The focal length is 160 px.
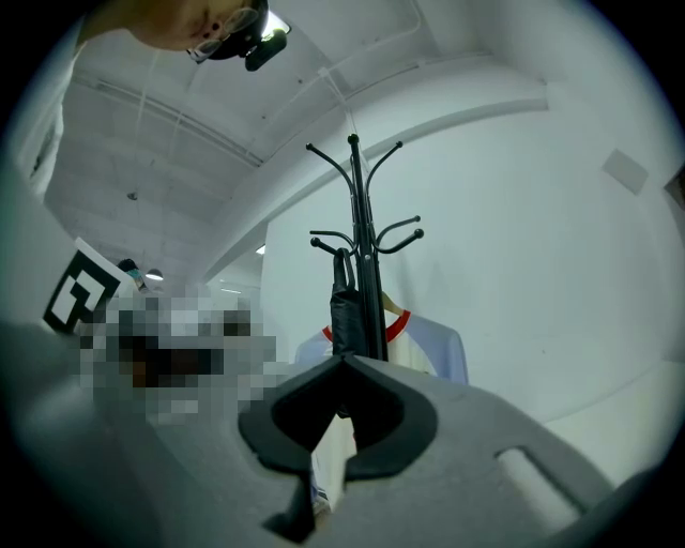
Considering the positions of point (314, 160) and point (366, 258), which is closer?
point (366, 258)

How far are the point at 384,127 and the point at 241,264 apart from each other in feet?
13.14

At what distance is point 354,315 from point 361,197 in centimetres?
30.3

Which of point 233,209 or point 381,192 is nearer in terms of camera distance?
point 381,192

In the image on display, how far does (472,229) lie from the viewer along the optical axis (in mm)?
510

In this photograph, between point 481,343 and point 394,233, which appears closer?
point 481,343

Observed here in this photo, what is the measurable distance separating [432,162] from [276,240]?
4.133 ft

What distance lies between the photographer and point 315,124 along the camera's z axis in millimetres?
1548

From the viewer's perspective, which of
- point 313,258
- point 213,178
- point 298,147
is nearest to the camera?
point 313,258

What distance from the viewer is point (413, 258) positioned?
24.48 inches

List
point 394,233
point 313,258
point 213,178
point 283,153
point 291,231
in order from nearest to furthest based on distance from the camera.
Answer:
point 394,233 → point 313,258 → point 291,231 → point 283,153 → point 213,178

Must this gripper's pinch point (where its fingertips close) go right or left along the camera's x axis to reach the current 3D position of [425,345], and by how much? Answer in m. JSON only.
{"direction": "right", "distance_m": 0.210}

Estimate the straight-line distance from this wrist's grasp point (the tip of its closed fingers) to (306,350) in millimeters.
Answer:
358

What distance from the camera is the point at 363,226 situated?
1.266 feet

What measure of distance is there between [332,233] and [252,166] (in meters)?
2.78

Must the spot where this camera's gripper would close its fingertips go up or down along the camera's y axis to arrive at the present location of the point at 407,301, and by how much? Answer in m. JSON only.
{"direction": "down", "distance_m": 0.055}

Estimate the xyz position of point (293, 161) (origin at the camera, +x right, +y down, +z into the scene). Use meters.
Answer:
(-0.548, -1.245, 1.542)

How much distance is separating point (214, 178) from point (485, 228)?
3879 mm

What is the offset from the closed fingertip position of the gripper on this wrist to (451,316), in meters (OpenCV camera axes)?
(0.380, 0.096, 0.383)

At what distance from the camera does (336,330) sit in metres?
0.30

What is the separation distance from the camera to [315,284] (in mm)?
913

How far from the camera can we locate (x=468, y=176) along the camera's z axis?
55.1 cm

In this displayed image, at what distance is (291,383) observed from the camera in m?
0.07

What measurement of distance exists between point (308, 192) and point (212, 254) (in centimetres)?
281.2

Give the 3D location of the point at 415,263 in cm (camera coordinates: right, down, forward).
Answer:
(28.9, -3.7, 61.1)

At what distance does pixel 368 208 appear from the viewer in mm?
409

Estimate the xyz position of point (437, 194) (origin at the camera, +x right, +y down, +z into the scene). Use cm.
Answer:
(42.0, -35.4, 62.2)
